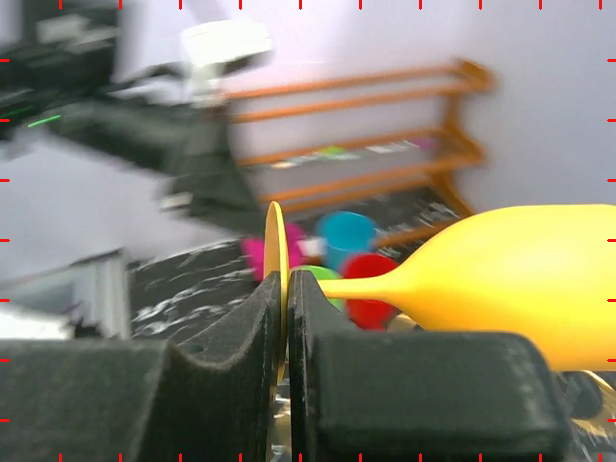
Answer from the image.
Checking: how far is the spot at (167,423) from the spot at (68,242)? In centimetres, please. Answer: 82.8 cm
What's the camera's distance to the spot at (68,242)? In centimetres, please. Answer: 73.3 cm
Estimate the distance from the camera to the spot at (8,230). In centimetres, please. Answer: 67.4 cm
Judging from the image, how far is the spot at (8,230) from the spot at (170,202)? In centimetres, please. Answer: 58.8 cm
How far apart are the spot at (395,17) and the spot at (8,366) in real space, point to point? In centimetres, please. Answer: 76.9 cm
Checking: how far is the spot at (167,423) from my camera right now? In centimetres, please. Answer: 4.0 cm
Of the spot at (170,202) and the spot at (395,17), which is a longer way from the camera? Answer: the spot at (395,17)
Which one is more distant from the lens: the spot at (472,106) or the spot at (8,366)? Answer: the spot at (472,106)
